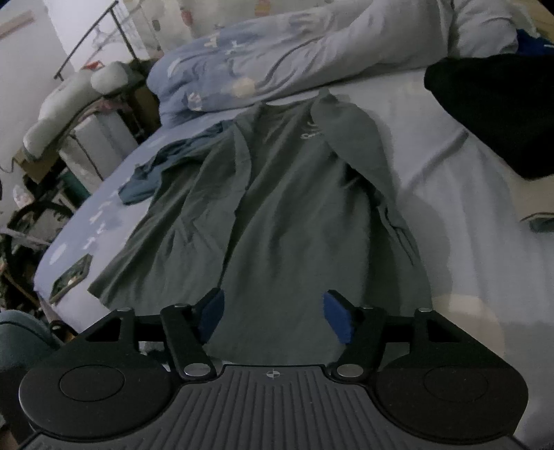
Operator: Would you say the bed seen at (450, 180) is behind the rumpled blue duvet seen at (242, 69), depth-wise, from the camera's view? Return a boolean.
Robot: false
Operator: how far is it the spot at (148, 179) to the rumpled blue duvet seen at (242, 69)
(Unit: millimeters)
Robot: 469 millimetres
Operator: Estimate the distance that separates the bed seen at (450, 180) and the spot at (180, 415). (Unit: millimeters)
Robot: 347 millimetres
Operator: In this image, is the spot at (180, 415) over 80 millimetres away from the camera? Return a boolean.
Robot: false
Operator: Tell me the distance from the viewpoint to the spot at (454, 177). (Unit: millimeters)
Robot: 268 millimetres
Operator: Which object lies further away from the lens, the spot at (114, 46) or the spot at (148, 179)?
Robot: the spot at (114, 46)
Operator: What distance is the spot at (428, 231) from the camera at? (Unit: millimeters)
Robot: 235 millimetres
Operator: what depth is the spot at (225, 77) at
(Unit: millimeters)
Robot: 745 millimetres
